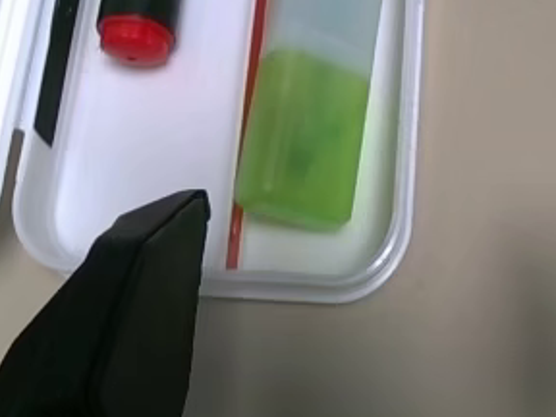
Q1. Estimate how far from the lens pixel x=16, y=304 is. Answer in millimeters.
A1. 182 mm

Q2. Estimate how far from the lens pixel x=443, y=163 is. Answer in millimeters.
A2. 180 mm

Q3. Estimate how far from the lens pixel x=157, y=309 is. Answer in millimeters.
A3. 104 mm

